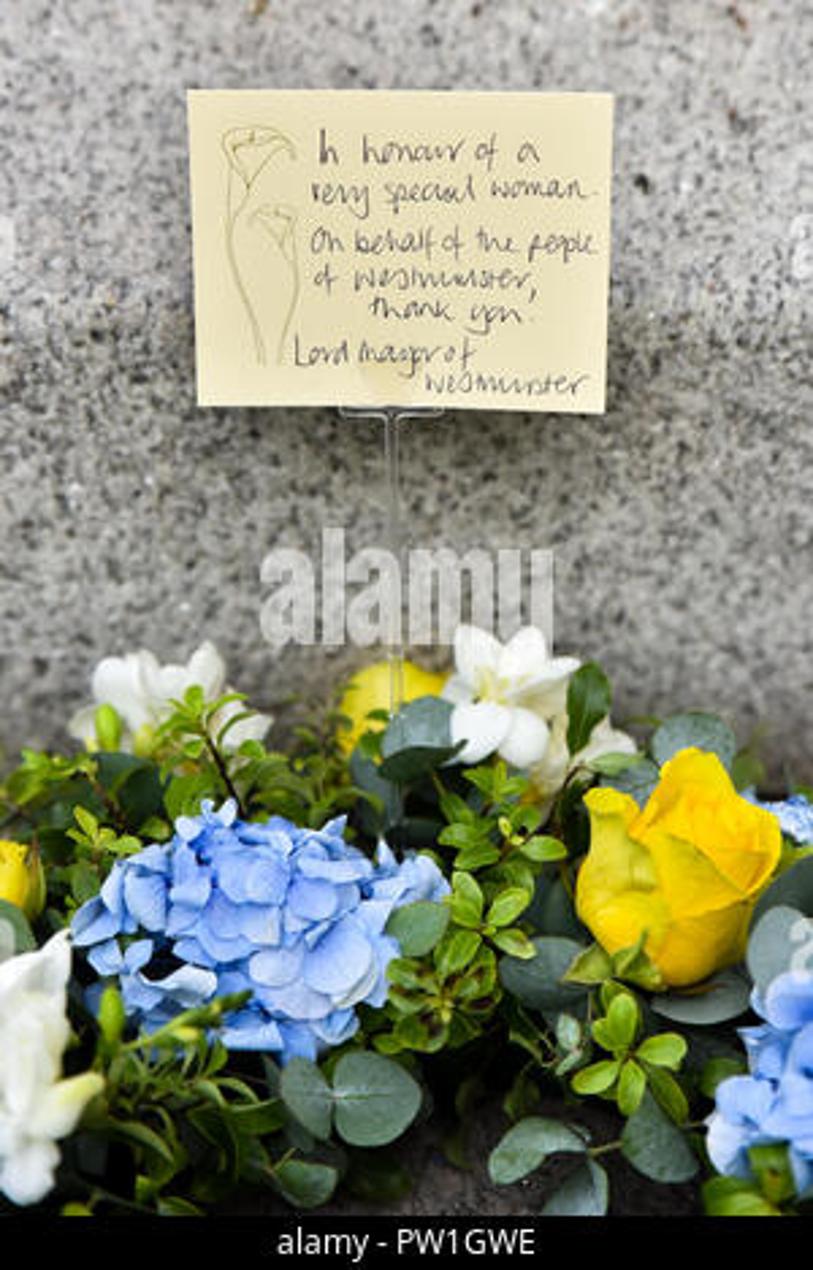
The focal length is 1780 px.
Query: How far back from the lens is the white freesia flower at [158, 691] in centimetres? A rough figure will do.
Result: 51 centimeters
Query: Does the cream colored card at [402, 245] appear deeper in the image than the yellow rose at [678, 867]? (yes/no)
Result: Yes
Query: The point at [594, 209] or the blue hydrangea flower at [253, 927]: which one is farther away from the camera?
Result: The point at [594, 209]
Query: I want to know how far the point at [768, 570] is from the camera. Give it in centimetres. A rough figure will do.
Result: 54 centimeters
